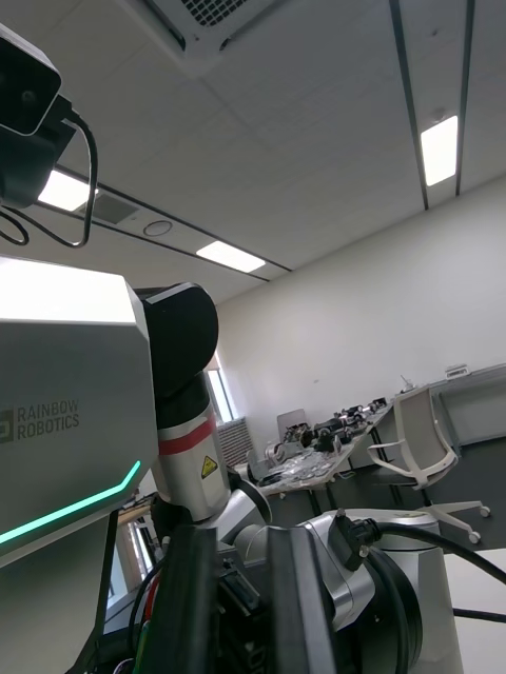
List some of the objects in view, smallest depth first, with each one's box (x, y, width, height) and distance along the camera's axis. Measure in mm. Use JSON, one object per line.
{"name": "black robot part", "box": [142, 283, 76, 125], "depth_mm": 402}
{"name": "black robot part", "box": [156, 372, 54, 57], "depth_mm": 447}
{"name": "white desk", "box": [445, 549, 61, 125], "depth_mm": 654}
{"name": "ceiling air conditioner", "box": [118, 0, 175, 77], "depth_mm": 1826}
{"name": "white desk", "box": [258, 404, 134, 93], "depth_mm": 2426}
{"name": "white office chair", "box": [368, 386, 122, 157], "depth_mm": 2708}
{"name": "rectangular ceiling light", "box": [39, 171, 50, 40], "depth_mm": 2791}
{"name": "rectangular ceiling light", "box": [421, 116, 37, 70], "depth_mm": 3485}
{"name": "white desk", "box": [429, 364, 77, 91], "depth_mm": 4468}
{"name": "rectangular ceiling light", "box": [197, 241, 69, 32], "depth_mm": 4708}

